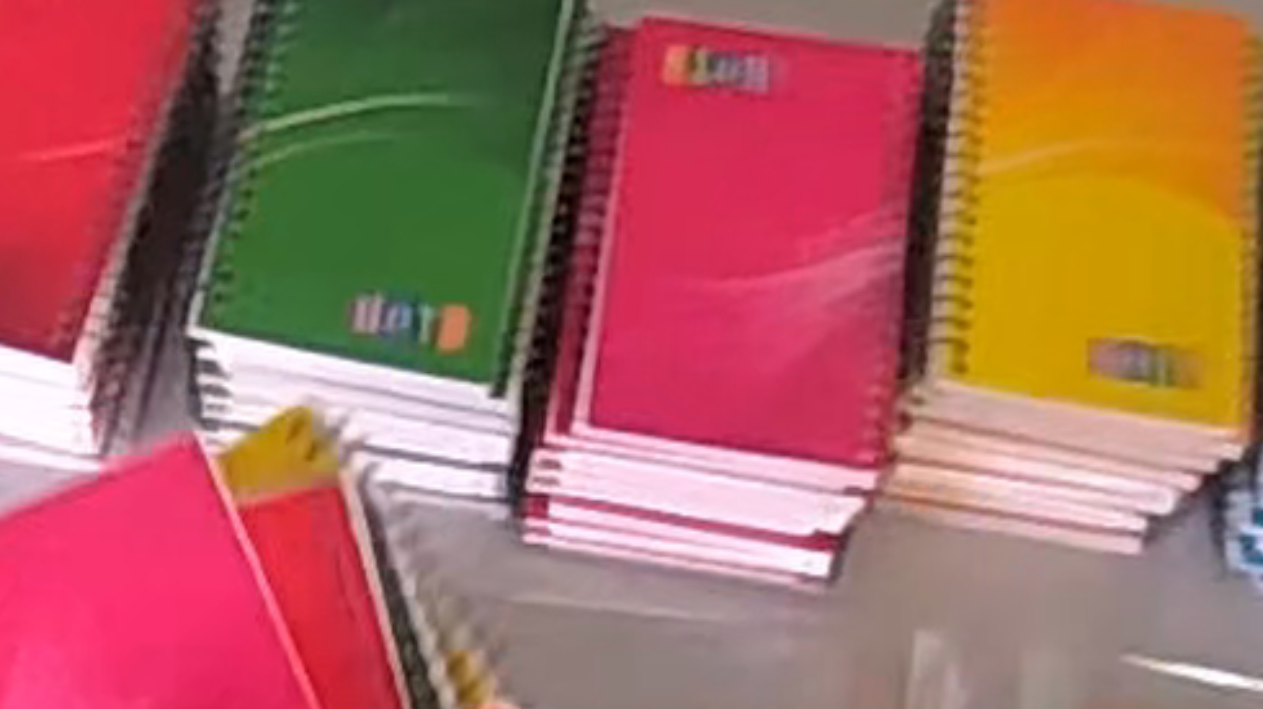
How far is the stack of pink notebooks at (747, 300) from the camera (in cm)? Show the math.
Edges: (766, 30), (688, 571)
Actual span ~ 16.0 cm
Span in the image = sqrt((766 - 688)**2 + (571 - 30)**2) = 547 px
Focal length ~ 2050 px
Distance = focal length * actual span / span in the image = 2050 * 16.0 / 547 = 60.0 cm
